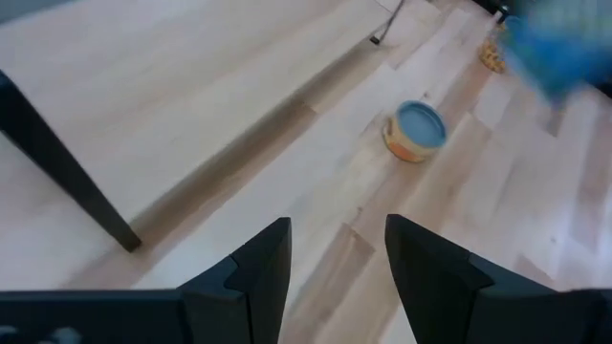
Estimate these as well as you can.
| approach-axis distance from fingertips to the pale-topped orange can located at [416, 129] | 0.25m |
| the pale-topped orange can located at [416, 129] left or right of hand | right |
